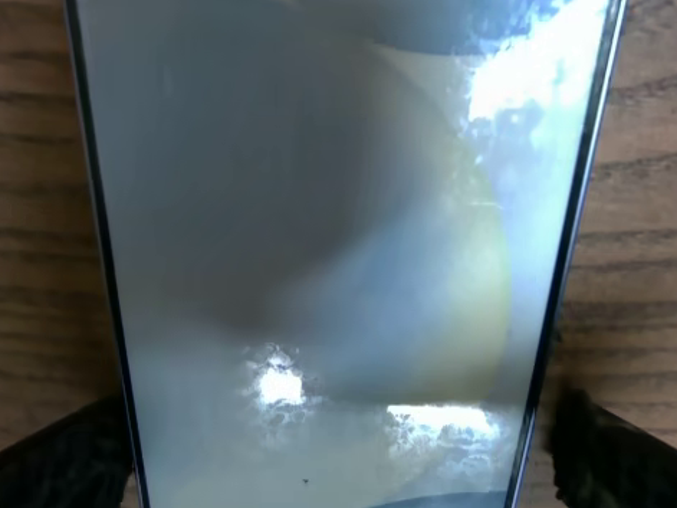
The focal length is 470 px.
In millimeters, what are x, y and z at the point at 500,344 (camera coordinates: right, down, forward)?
(27, 15, 78)

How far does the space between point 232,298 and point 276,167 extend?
2.3cm

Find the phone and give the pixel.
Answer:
(321, 212)

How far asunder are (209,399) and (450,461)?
46mm

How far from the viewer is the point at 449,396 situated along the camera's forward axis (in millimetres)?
82

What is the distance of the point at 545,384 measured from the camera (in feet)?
0.30

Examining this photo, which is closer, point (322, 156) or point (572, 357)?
point (322, 156)

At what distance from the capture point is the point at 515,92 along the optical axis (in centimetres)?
6.4

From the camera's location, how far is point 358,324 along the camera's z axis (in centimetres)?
7.7

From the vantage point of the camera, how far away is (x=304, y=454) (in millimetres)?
87

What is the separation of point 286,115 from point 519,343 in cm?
5.2

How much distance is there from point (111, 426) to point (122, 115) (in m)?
0.06

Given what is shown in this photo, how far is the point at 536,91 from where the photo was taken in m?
0.06

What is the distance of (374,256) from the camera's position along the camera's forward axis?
0.240ft

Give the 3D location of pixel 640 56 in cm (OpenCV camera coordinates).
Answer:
(4.7, -3.1, 7.0)

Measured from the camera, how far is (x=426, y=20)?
0.203ft
